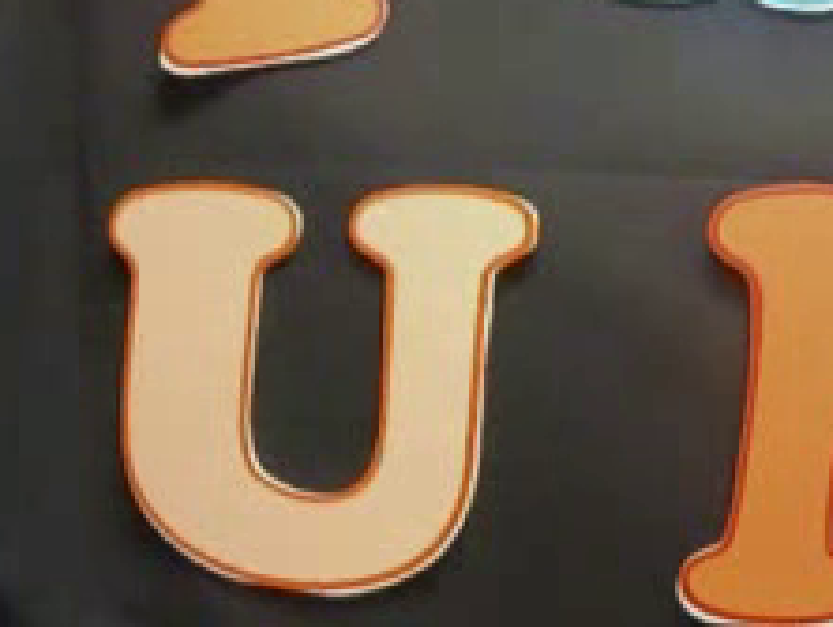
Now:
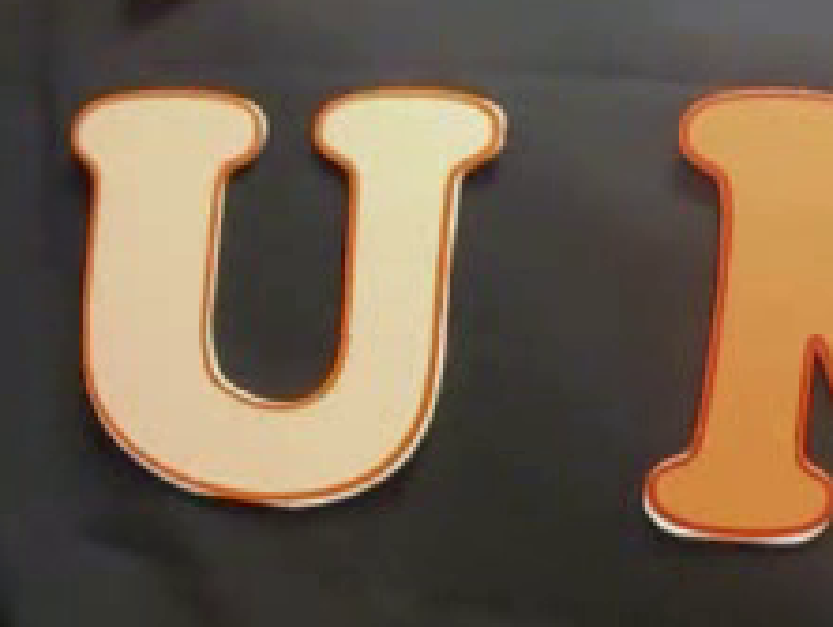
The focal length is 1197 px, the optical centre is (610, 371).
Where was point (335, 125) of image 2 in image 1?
[370, 222]
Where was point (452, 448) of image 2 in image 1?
[488, 540]
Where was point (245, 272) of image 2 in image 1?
[282, 366]
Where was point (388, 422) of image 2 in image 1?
[425, 514]
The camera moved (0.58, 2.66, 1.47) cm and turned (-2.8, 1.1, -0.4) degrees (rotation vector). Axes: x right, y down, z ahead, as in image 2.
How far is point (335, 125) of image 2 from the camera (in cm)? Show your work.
Match in image 1: (370, 222)
Lens distortion: too large to triangulate
Estimated depth ≈ 71.7 cm
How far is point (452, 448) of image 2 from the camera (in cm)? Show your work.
Match in image 1: (488, 540)
Lens distortion: too large to triangulate
Estimated depth ≈ 71.7 cm
